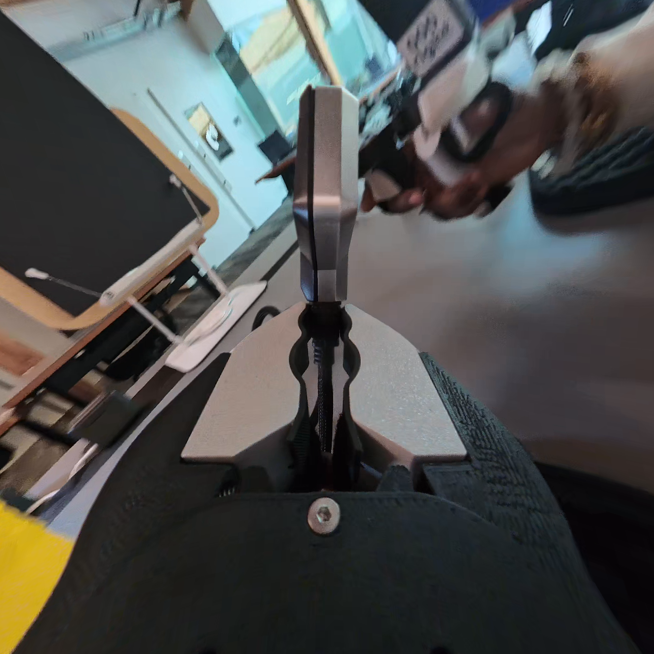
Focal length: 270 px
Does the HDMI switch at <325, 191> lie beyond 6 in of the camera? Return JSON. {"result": false}
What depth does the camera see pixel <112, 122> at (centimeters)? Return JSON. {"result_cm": 45.6}
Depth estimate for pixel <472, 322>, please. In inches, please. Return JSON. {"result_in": 8.8}
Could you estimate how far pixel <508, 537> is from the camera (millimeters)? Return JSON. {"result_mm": 49}
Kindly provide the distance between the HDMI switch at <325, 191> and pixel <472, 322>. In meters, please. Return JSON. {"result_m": 0.196}
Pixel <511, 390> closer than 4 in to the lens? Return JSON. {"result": false}
